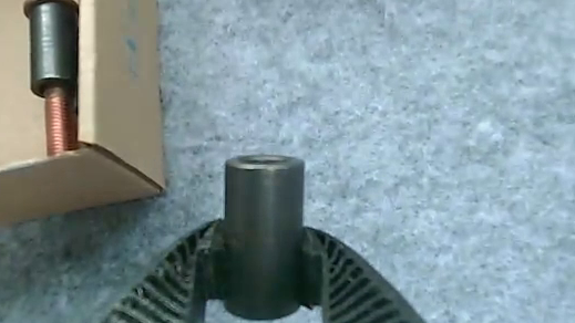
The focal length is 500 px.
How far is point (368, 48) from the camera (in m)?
0.185
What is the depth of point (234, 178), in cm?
11.0
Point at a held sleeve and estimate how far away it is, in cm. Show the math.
Location: (263, 228)
Endpoints: (221, 237), (302, 238)
Size in pixels = √((302 - 221)² + (238 - 237)²) = 81 px
Real size ≈ 1.8 cm
Depth = focal length × real size / size in pixels = 500 × 1.8 / 81 = 11.1 cm
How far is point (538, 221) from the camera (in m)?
0.154
